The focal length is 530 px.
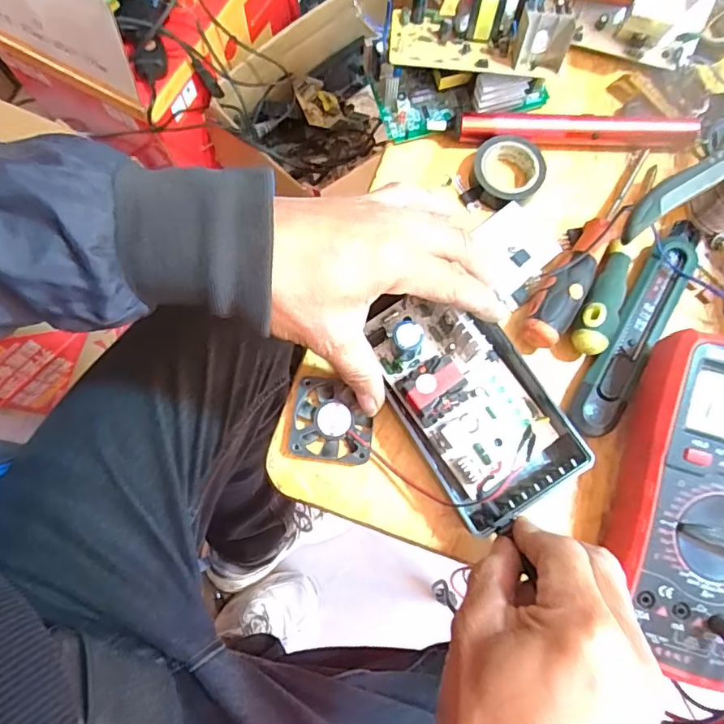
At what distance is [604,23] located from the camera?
0.386 m

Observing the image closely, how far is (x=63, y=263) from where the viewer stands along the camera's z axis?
0.231m

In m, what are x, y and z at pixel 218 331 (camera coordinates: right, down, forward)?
(-0.115, -0.024, 0.423)

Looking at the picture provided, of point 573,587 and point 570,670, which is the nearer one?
point 570,670

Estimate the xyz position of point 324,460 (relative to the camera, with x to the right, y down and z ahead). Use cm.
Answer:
(-2.3, 6.1, 32.7)

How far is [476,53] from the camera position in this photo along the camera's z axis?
35.6 centimetres

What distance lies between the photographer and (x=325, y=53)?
90.7 cm

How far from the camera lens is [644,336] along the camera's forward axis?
33.6cm

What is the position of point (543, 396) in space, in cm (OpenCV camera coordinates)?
(11.1, 2.1, 32.4)

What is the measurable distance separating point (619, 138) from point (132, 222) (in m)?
0.331

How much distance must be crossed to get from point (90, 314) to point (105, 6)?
0.525 m

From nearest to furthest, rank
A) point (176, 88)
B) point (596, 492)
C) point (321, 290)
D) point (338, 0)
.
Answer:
1. point (321, 290)
2. point (596, 492)
3. point (176, 88)
4. point (338, 0)

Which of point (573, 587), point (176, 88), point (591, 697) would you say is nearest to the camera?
point (591, 697)

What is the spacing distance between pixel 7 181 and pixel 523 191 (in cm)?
29.6

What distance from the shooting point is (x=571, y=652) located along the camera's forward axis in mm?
199

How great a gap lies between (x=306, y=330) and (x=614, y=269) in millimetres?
213

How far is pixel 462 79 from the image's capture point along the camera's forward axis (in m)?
0.377

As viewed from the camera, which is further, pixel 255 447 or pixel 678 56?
pixel 255 447

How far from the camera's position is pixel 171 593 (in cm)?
41.6

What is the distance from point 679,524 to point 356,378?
0.189m

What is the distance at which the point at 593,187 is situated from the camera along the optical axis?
37.9cm

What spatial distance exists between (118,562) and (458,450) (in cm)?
27.7

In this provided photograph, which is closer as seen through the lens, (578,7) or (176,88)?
(578,7)
